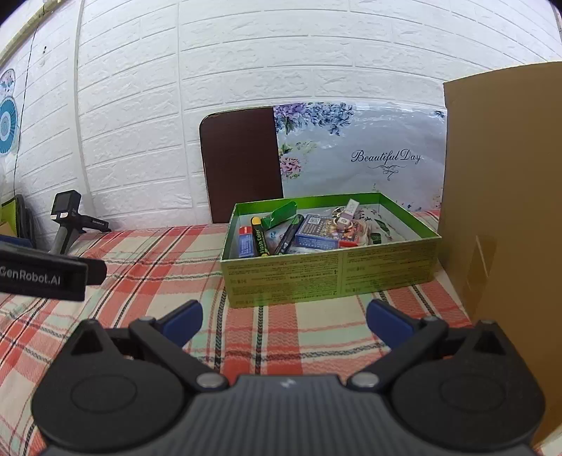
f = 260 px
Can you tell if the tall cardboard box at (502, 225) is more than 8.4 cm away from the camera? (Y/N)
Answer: Y
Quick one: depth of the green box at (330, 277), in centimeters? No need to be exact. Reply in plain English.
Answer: Looking through the camera, the green box at (330, 277) is about 30 cm away.
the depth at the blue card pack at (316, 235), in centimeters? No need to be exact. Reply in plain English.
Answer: In camera coordinates, the blue card pack at (316, 235) has a depth of 35 cm.
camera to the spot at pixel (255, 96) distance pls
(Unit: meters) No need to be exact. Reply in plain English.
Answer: From the lens, the spot at pixel (255, 96) is about 0.49 m away.
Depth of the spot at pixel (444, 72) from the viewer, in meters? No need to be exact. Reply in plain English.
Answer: The spot at pixel (444, 72) sits 0.45 m from the camera.
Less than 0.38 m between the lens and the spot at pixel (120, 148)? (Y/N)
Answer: N
